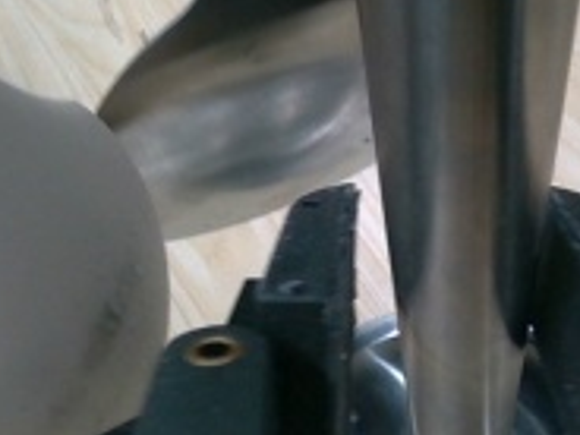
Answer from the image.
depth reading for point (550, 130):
6.1 centimeters
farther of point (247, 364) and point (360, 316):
point (360, 316)
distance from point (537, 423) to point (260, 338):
15.4 centimeters
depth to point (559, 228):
8.3 centimeters
